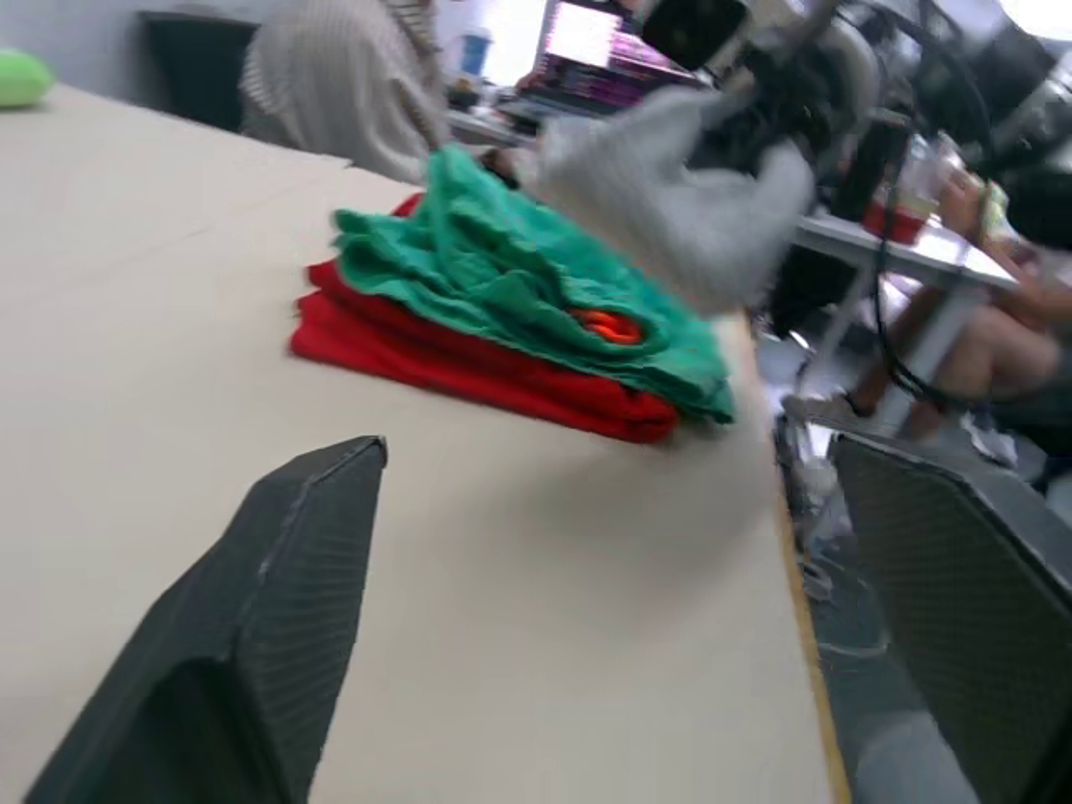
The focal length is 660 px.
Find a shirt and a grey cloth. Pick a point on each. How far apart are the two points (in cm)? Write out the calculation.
Shirt: pixel (340, 76), depth ≈ 89.2 cm
Grey cloth: pixel (709, 233), depth ≈ 22.1 cm
Gap across the image ≈ 50.5 cm
Depth gap = 89.2 − 22.1 = 67.1 cm
Distance = √(gap across the image² + depth gap²) = √(50.5² + 67.1²) = 84.0 cm
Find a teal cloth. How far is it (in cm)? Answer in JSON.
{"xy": [486, 263], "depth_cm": 36.9}
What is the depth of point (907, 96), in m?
0.31
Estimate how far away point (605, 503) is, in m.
0.28
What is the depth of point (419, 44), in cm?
98.5
